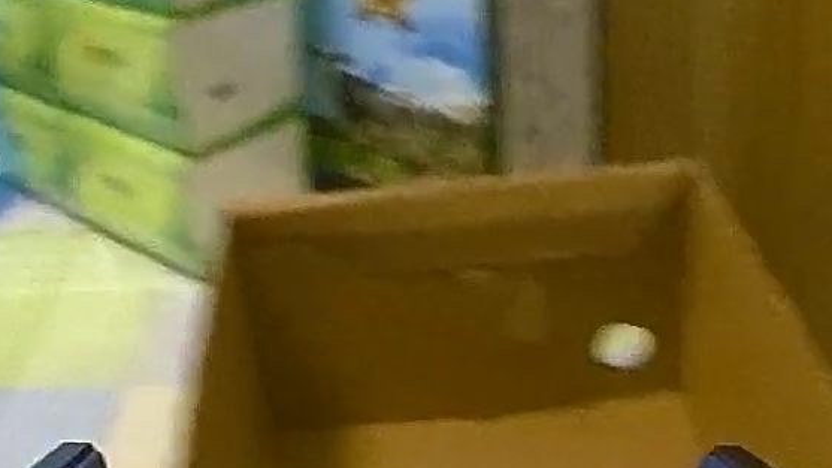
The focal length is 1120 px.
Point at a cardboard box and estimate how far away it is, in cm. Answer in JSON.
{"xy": [448, 20], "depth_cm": 62.3}
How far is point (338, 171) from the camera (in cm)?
73.1
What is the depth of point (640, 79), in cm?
82.0
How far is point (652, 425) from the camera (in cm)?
52.8
